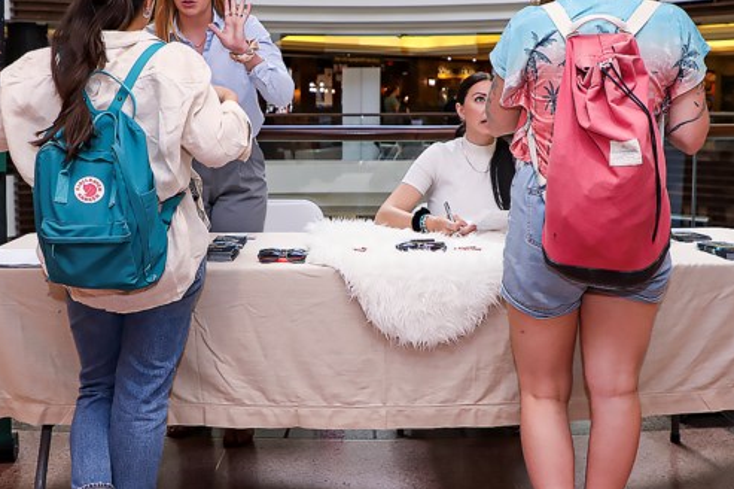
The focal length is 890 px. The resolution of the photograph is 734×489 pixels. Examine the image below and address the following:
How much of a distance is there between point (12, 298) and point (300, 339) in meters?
0.83

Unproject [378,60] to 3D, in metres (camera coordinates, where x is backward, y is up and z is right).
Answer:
(-16.32, 3.44, 0.22)

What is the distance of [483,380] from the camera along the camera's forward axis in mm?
2526

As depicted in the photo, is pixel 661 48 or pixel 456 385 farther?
pixel 456 385

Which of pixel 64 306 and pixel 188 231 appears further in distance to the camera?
pixel 64 306

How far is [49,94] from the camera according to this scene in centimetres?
197

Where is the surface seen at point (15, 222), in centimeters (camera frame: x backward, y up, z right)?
(-408, 10, -163)

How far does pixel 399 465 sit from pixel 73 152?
170 cm

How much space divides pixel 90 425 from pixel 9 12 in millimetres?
11278

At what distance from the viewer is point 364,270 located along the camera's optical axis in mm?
2440

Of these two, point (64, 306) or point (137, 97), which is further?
point (64, 306)

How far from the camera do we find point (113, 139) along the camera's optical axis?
6.20 feet

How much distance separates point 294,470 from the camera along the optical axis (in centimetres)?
304

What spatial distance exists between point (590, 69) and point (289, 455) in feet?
6.11

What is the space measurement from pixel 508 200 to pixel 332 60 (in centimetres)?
1347

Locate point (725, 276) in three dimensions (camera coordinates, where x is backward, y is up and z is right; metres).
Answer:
(-2.60, -0.09, 1.04)

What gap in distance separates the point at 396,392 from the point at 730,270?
3.38 feet

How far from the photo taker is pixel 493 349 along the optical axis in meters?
2.51

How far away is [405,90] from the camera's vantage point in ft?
55.0

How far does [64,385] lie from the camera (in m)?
2.55

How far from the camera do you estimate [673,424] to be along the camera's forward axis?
3.35 meters
